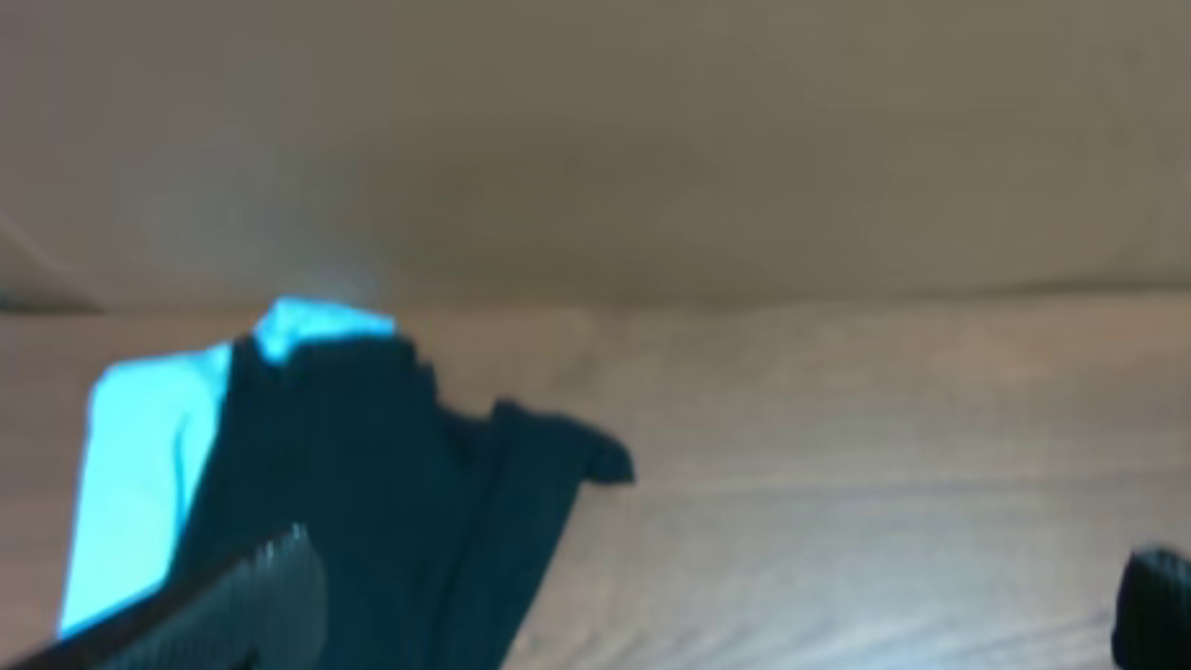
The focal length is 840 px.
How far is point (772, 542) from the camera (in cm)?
55.8
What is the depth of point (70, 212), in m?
0.547
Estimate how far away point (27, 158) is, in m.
0.504
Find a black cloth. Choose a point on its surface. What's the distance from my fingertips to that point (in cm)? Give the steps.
Where the fingertips would meet: pixel (715, 577), depth: about 9.5 cm
Black cloth: pixel (426, 493), depth: about 54.2 cm
Ahead = object depth - fingertip depth = 54.2 - 9.5 = 44.7 cm
Right of the fingertips: about -19.2 cm
Down from the fingertips: about 10.4 cm
Distance = sqrt(ahead^2 + right^2 + down^2) = sqrt(44.7^2 + (-19.2)^2 + 10.4^2) = 49.7 cm
